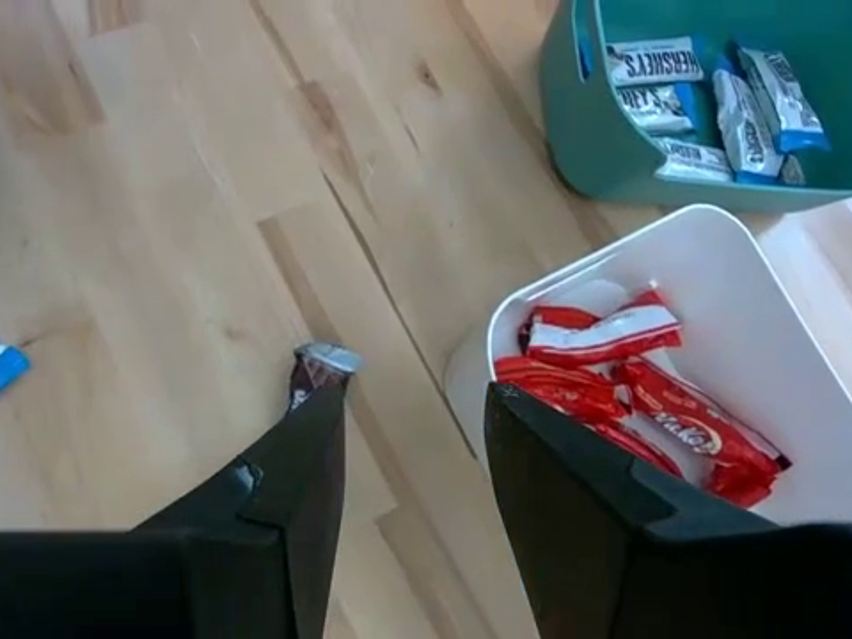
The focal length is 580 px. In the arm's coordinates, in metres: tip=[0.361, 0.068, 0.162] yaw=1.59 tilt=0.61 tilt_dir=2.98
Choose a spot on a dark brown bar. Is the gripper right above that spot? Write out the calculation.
Dark brown bar: at (325, 364)
Going straight down, the gripper lands at: (350, 439)
Offset right in the image ≈ -0.012 m
Offset up in the image ≈ 0.034 m
Image right, in the arm's axes = (cos(yaw), sin(yaw)) = (cos(1.59), sin(1.59)) = (-0.019, 1.000)
Image up, in the arm's axes = (-sin(yaw), cos(yaw)) = (-1.000, -0.019)
Move = offset right × image right + offset up × image up = -0.012 × (-0.019, 1.000) + 0.034 × (-1.000, -0.019) = (-0.034, -0.013) m
Target = tip + move = (0.361, 0.068) + (-0.034, -0.013) = (0.327, 0.055) m
Distance to move = √((-0.034)² + (-0.013)²) = 0.036 m
Lined up (within 0.02 m)? 0.036 ≥ 0.02, so no
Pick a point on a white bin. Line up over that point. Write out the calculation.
White bin: at (804, 375)
Going straight down, the gripper lands at: (350, 439)
Offset right in the image ≈ 0.195 m
Offset up in the image ≈ 0.027 m
Image right, in the arm's axes = (cos(yaw), sin(yaw)) = (cos(1.59), sin(1.59)) = (-0.019, 1.000)
Image up, in the arm's axes = (-sin(yaw), cos(yaw)) = (-1.000, -0.019)
Move = offset right × image right + offset up × image up = 0.195 × (-0.019, 1.000) + 0.027 × (-1.000, -0.019) = (-0.031, 0.194) m
Target = tip + move = (0.361, 0.068) + (-0.031, 0.194) = (0.330, 0.262) m
Distance to move = √((-0.031)² + 0.194²) = 0.196 m
Lined up already (within 0.02 m)? 0.196 ≥ 0.02, so no
